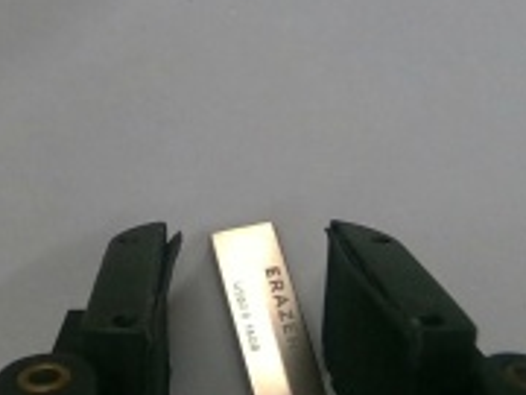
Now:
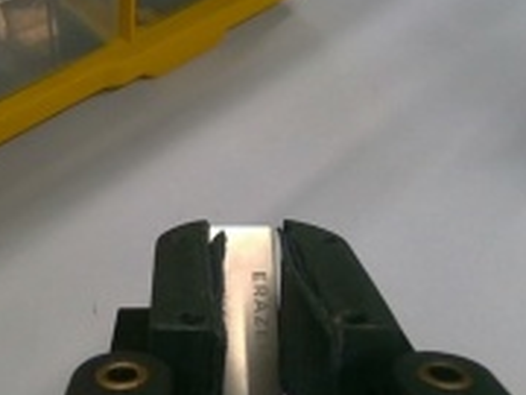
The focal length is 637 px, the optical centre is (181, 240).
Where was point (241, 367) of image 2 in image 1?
moved
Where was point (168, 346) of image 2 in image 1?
on the gripper
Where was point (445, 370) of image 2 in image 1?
on the gripper
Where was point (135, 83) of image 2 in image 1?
out of view
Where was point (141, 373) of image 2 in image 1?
on the gripper
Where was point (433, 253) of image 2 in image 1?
out of view
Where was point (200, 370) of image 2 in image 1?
on the gripper
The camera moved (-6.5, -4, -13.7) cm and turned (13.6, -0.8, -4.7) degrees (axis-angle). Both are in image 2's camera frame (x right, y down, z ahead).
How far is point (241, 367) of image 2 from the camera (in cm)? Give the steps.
Same point in image 1: it moved, so can't triangulate
Depth: about 9.0 cm
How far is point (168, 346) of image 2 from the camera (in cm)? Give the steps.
Same point in image 1: it moves with the camera, so can't triangulate
Depth: about 7.5 cm
